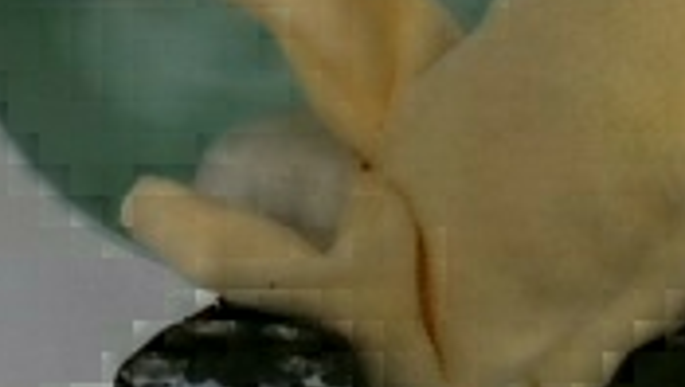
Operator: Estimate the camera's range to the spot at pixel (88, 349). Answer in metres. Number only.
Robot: 0.275
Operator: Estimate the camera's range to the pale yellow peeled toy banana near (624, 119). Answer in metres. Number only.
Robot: 0.140
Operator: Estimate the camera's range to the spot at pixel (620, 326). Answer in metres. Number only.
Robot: 0.148
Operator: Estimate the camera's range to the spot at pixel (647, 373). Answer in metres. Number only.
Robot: 0.150
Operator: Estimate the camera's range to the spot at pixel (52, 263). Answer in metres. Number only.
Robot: 0.278
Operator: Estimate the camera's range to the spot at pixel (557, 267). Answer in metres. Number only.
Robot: 0.146
